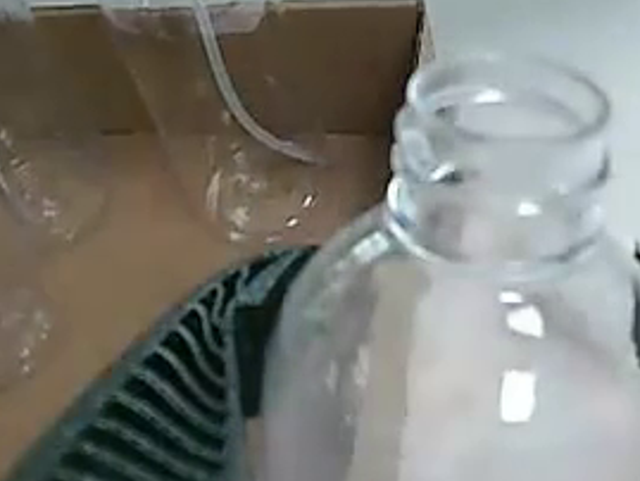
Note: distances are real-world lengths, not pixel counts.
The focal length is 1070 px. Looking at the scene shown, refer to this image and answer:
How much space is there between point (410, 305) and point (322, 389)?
0.043ft

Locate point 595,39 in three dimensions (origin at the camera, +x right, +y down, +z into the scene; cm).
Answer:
(10.2, -7.4, 38.7)

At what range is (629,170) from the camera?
34.4 cm

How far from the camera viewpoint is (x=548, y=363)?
4.35 inches

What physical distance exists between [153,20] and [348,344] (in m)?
0.20

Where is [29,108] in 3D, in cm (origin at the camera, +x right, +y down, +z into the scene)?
(-8.7, -4.1, 34.0)

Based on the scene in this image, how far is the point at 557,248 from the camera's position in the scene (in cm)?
11.0

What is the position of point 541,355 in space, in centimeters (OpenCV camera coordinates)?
(2.3, 1.2, 11.1)

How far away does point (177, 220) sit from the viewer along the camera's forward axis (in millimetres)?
383

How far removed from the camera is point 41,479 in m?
0.10

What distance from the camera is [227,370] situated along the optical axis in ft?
0.38

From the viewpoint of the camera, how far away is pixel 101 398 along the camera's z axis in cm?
10.7

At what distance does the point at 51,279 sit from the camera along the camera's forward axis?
0.38m

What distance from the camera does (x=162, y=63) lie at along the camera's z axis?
304 millimetres

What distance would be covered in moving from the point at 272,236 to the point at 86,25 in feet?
0.32

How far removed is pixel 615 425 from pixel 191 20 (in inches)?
8.13

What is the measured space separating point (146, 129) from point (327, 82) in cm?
8.9
